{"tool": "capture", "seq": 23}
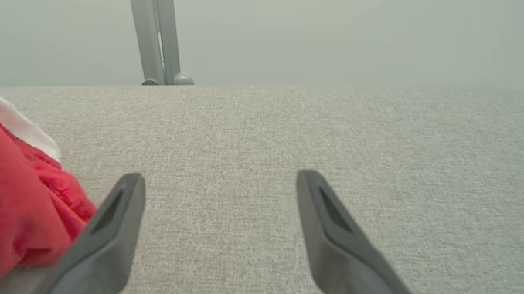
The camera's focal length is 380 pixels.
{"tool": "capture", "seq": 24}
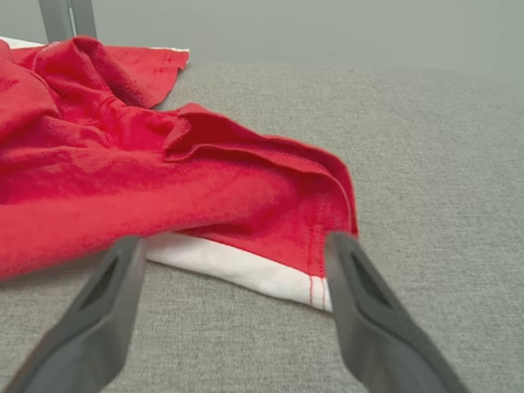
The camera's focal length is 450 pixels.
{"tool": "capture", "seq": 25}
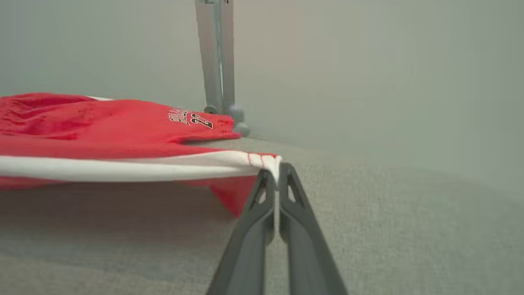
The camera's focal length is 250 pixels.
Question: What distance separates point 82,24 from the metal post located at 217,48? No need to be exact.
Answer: They're about 0.31 meters apart.

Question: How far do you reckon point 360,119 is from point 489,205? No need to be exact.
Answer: 0.34 meters

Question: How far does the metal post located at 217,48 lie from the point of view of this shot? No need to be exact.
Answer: 0.54 meters.

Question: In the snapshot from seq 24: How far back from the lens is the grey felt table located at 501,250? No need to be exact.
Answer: I'd say 0.23 meters.

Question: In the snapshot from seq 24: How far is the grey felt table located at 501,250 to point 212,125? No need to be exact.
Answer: 0.15 meters

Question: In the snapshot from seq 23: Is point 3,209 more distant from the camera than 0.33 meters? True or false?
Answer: False.

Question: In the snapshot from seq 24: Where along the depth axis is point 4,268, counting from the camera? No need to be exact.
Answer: Roughly 0.17 meters.

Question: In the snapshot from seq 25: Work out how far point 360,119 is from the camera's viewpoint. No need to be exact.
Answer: Estimated at 0.58 meters.

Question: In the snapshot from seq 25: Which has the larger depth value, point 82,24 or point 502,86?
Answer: That's point 82,24.

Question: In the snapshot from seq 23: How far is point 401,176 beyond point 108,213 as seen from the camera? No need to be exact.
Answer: Depth difference is 0.19 meters.

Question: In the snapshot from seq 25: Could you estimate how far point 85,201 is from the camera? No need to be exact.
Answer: That's 0.22 meters.

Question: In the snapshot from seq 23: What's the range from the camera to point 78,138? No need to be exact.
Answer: It's 0.30 meters away.

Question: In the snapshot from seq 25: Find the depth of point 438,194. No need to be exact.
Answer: Maybe 0.27 meters.

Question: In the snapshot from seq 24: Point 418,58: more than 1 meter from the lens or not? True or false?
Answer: False.

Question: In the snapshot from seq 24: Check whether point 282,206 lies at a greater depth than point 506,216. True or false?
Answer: False.

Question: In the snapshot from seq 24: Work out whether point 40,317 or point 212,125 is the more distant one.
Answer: I'd go with point 212,125.

